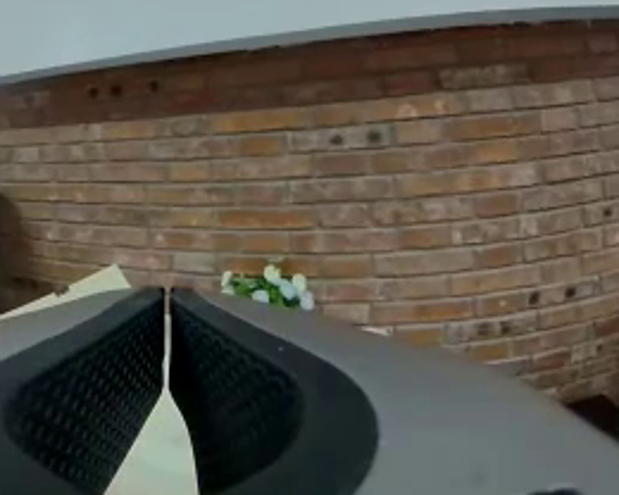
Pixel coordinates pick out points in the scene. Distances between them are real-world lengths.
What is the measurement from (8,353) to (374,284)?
2.891 ft

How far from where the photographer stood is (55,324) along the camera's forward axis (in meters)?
0.078

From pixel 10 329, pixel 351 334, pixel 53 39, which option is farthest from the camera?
pixel 53 39

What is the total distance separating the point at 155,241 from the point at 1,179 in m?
0.580

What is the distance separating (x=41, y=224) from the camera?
0.887 metres

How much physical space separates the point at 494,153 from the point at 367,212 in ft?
1.064

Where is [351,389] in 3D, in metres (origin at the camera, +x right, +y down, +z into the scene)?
(0.009, 0.028, 0.077)

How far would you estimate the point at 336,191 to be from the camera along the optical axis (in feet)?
2.825

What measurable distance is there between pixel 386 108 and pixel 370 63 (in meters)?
0.112

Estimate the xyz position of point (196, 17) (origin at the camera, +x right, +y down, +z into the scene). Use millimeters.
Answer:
(-215, -473, 621)

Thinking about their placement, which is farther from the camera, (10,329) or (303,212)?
(303,212)

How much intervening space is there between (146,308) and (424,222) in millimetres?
843

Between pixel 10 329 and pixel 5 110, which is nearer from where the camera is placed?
pixel 10 329

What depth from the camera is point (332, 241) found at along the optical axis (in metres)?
0.891

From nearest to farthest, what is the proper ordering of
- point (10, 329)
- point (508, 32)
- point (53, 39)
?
1. point (10, 329)
2. point (53, 39)
3. point (508, 32)

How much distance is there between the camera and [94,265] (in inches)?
35.98

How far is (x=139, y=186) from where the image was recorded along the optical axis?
85.7 centimetres

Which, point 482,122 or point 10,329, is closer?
point 10,329

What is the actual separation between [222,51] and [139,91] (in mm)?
271

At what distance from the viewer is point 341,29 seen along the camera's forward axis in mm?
664

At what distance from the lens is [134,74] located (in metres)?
0.778

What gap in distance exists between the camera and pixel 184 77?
784mm

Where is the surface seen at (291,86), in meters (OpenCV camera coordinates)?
(-0.027, -0.367, 0.797)
